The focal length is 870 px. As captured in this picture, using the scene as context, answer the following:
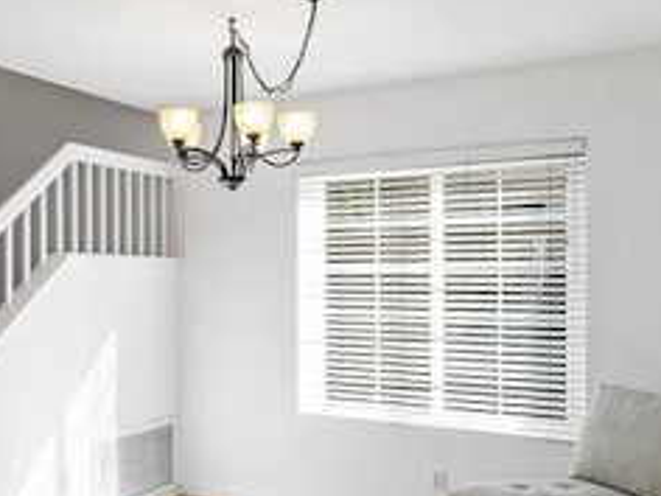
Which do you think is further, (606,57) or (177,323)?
(177,323)

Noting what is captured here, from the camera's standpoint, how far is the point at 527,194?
4613 mm

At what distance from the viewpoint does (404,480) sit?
190 inches

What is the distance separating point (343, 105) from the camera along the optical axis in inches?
197

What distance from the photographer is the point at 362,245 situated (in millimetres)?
4998

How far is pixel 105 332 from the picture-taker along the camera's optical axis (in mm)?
4718

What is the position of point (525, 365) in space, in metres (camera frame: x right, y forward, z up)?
(0.93, 4.62, -0.59)

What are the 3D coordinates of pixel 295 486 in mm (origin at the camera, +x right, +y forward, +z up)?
(-221, 5075, -1381)

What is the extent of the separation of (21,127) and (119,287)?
1991 millimetres

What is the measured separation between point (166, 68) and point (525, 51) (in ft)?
5.48

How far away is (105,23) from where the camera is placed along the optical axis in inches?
137

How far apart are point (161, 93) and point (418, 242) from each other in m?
1.64

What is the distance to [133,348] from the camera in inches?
195

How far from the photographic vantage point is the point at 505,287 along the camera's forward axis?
4648 mm

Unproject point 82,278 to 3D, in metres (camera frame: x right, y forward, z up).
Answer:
(-1.34, 4.55, -0.17)

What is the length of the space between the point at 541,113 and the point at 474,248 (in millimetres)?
730

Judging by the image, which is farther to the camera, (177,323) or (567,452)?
(177,323)

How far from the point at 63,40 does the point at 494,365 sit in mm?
2670

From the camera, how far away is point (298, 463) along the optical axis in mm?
5071

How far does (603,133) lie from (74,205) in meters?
2.66
